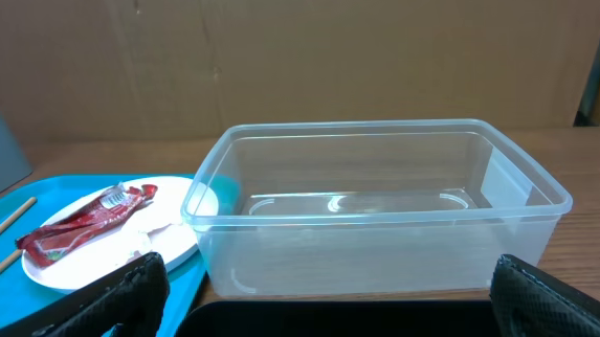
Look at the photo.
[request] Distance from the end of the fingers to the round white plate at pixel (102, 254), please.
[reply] 351 mm.
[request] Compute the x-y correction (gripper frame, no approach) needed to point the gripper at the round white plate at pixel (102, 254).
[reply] Left 234 mm; down 174 mm.
